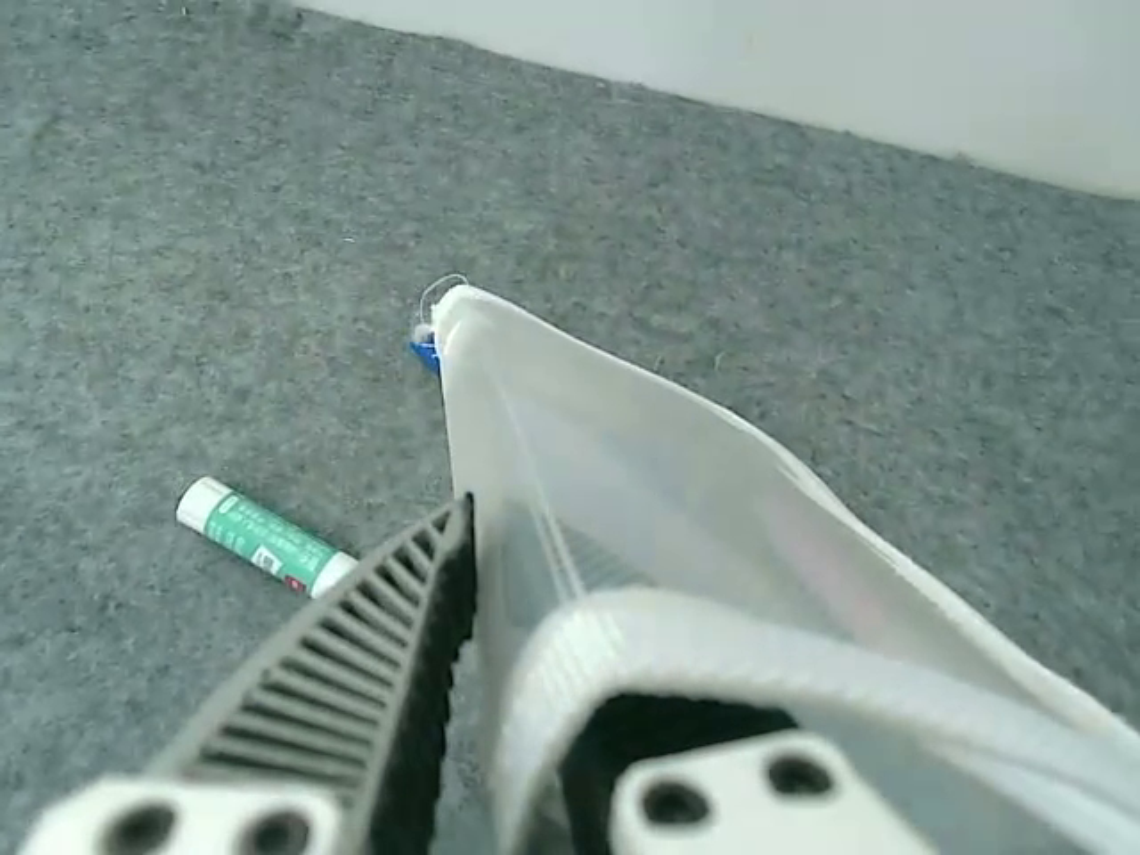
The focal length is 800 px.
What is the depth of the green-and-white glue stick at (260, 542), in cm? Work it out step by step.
Actual size ≈ 2.1 cm
Endpoints: (249, 563), (276, 515)
Size in the image = √((276 - 249)² + (563 - 515)²) = 55 px
Depth = focal length · actual size / size in the image = 800 · 2.1 / 55 = 30.5 cm
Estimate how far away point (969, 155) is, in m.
0.49
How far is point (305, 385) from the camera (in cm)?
35.7
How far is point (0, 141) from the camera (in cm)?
39.2
